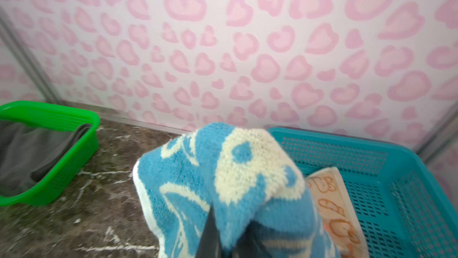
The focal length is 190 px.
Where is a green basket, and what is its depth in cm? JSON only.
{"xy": [37, 114], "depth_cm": 61.0}
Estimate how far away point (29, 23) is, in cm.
56.5
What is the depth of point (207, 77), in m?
0.518
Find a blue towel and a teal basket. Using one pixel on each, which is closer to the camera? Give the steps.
Blue towel: pixel (225, 167), depth ≈ 7.3 cm
Teal basket: pixel (418, 235), depth ≈ 38.1 cm
Compare the depths: 7.3 < 38.1
Answer: blue towel
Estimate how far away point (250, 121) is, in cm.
57.0
